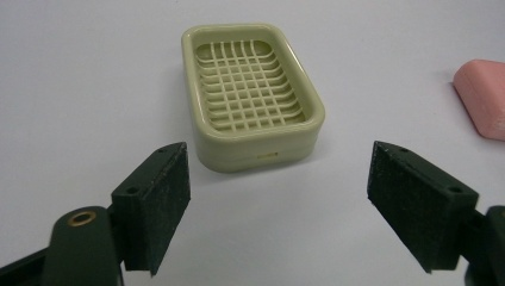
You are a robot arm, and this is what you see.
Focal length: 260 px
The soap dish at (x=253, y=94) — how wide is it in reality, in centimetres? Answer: The true width of the soap dish at (x=253, y=94) is 8.5 cm.
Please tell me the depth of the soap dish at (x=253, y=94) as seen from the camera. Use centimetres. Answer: The soap dish at (x=253, y=94) has a depth from the camera of 19.9 cm.
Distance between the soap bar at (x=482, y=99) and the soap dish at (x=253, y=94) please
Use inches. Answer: The vector from the soap bar at (x=482, y=99) to the soap dish at (x=253, y=94) has a length of 7.5 in.
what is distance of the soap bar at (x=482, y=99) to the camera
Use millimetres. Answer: The camera is separated from the soap bar at (x=482, y=99) by 212 mm.
